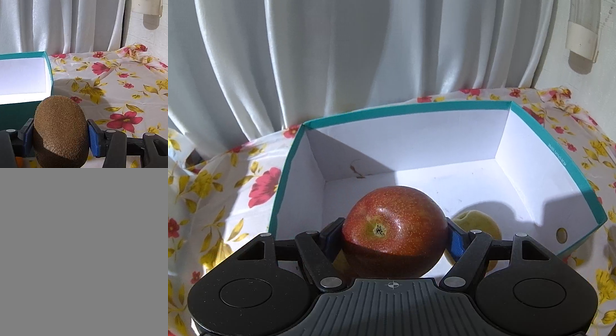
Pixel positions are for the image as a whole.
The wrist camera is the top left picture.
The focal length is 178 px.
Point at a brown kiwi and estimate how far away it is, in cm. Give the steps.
Pixel: (60, 132)
Opposite edges: (33, 134), (88, 133)
Size in pixels = √((88 − 33)² + (134 − 133)²) = 55 px
Physical size ≈ 3.6 cm
Depth = focal length × physical size ÷ size in pixels = 178 × 3.6 ÷ 55 = 11.7 cm
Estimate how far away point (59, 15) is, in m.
0.590
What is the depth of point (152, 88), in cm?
45.4
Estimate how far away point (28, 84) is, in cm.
43.3
